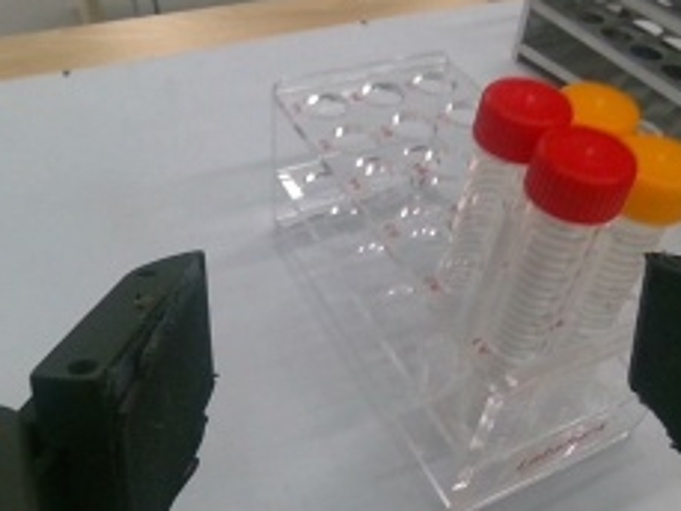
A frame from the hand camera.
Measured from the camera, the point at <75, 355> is 3 inches away.
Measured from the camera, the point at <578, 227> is 5 inches away.
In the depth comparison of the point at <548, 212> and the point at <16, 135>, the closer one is the point at <548, 212>.
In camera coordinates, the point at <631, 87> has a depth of 14 inches.
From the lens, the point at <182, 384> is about 3 inches away.
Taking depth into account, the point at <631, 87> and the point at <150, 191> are 10 inches apart.
